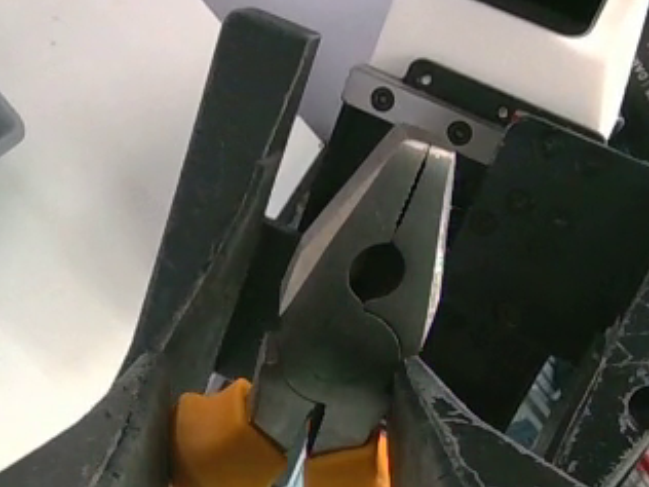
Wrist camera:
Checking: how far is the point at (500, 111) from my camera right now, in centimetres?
Roughly 19.5 centimetres.
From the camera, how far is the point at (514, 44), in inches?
Close to 7.6 inches.
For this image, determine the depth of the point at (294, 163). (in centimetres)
71.2 centimetres from the camera.
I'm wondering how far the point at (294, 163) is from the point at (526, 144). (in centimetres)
Approximately 53.8 centimetres.
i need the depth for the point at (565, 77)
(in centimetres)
I'd estimate 19.0 centimetres.
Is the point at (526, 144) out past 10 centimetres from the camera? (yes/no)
yes
